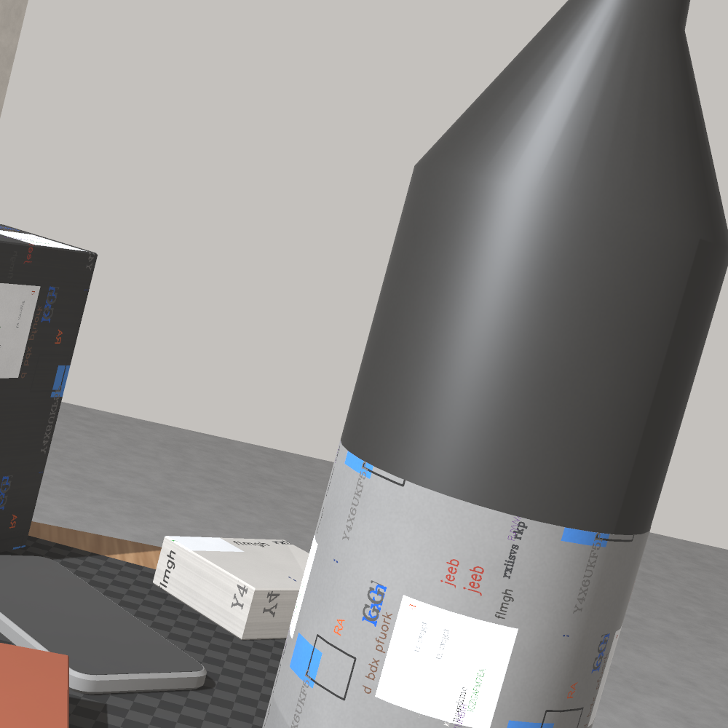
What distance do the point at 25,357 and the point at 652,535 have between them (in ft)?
16.437

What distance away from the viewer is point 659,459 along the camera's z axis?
0.375 meters

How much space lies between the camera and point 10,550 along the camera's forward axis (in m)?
0.750

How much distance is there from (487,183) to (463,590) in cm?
10.1

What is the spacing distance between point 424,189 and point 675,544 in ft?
17.284

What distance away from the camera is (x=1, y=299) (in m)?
0.680

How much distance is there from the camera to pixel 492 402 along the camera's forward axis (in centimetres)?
35.6

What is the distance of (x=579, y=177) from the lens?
0.352 m

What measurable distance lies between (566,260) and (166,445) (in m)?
4.454

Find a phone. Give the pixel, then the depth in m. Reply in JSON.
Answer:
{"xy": [87, 631], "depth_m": 0.636}

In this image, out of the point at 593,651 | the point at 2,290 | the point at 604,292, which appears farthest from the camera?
the point at 2,290

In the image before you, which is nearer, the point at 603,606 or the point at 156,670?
the point at 603,606

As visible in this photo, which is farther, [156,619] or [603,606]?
[156,619]

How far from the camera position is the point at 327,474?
498.8 centimetres

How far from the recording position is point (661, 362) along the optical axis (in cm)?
36.2

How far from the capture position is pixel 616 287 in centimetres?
35.2

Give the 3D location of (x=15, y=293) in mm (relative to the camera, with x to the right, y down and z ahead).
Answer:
(-165, -33, 690)

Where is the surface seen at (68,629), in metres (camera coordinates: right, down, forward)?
(-0.129, 0.116, 0.632)
